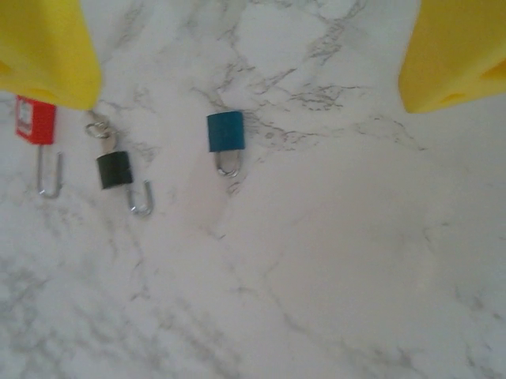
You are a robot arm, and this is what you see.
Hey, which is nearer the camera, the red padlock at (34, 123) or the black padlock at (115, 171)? black padlock
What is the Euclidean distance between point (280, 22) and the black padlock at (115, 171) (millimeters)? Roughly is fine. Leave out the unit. 173
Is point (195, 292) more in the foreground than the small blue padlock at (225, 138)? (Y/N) N.
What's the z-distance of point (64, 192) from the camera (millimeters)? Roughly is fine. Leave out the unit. 326
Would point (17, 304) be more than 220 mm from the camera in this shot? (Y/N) Y.
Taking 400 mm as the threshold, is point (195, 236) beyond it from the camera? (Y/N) N.
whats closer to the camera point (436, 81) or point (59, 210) point (436, 81)
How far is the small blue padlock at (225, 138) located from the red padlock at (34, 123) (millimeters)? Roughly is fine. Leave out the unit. 232
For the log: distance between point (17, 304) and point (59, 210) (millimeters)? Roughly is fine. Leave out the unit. 194
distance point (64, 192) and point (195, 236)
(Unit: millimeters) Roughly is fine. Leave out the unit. 184
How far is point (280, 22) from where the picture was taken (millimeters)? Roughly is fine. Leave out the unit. 182
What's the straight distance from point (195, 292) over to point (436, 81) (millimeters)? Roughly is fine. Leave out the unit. 215
